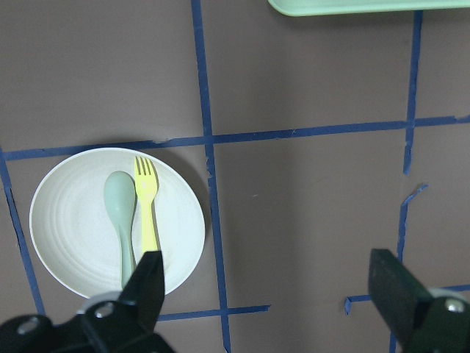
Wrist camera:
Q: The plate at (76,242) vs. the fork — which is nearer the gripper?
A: The fork.
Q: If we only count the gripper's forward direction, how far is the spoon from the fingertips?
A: 0.234 metres.
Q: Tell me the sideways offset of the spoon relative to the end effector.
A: 0.157 metres to the left.
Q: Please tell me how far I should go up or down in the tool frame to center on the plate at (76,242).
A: 0.099 metres down.
